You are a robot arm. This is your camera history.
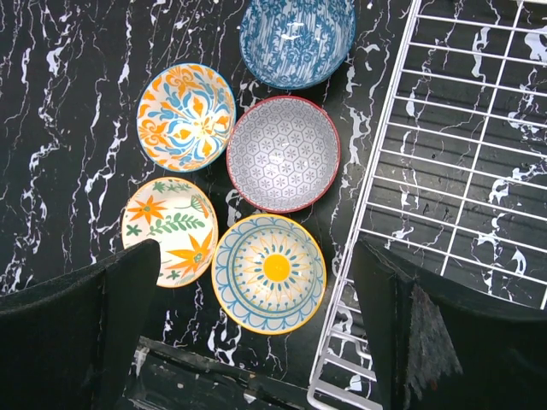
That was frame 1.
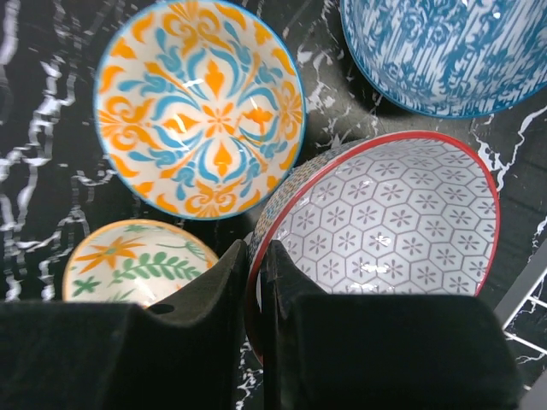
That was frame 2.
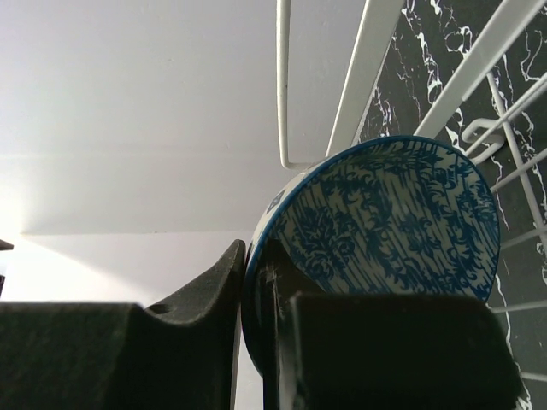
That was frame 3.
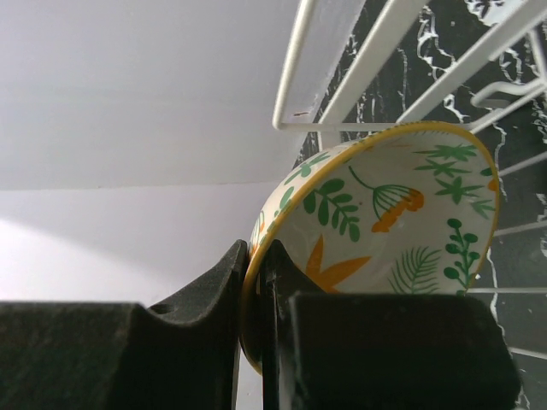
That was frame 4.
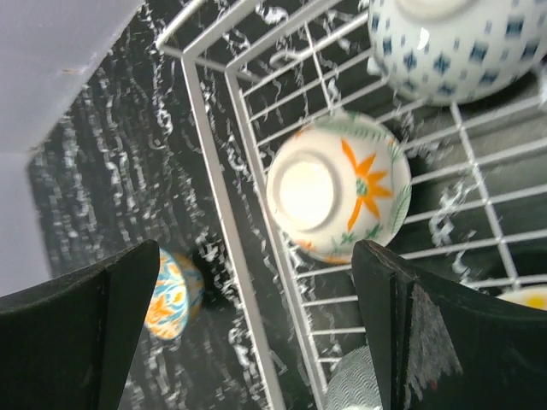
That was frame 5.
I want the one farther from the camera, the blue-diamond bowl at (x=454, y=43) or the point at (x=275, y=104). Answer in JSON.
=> {"value": "point at (x=275, y=104)"}
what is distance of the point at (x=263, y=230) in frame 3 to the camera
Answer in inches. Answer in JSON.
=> {"value_in": 4.9}
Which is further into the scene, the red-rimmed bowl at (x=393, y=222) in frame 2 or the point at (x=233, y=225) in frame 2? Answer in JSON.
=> {"value": "point at (x=233, y=225) in frame 2"}
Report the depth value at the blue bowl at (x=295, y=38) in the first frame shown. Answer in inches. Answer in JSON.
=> {"value_in": 15.1}
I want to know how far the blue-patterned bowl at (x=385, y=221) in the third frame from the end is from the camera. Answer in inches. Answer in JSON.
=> {"value_in": 6.9}
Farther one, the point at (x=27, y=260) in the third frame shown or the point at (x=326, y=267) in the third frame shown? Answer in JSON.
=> {"value": "point at (x=27, y=260) in the third frame shown"}
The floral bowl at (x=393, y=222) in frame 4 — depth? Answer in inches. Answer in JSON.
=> {"value_in": 6.9}
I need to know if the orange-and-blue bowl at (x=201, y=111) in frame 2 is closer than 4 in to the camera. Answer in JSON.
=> {"value": false}
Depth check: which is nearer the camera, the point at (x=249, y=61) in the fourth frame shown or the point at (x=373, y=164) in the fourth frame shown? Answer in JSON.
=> {"value": "point at (x=373, y=164) in the fourth frame shown"}
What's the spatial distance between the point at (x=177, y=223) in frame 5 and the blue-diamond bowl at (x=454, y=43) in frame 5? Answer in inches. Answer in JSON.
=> {"value_in": 15.8}
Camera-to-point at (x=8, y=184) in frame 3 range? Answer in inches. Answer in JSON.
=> {"value_in": 29.7}
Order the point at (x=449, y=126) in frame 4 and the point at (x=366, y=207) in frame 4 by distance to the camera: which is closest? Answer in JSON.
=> {"value": "point at (x=449, y=126) in frame 4"}
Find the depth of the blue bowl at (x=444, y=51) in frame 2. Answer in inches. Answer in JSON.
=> {"value_in": 8.0}
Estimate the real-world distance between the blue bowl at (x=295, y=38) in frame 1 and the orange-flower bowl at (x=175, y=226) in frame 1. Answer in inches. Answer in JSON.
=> {"value_in": 10.4}
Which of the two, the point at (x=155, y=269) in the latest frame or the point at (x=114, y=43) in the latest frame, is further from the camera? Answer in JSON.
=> {"value": "point at (x=114, y=43) in the latest frame"}
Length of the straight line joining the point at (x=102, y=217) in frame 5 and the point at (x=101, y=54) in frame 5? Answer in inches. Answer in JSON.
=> {"value_in": 11.3}
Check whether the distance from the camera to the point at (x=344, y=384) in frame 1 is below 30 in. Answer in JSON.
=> {"value": true}
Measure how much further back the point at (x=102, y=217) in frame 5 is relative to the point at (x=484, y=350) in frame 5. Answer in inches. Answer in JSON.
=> {"value_in": 22.0}
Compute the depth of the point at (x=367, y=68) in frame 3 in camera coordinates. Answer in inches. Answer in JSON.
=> {"value_in": 5.7}
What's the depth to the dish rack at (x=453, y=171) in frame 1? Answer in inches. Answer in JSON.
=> {"value_in": 13.7}
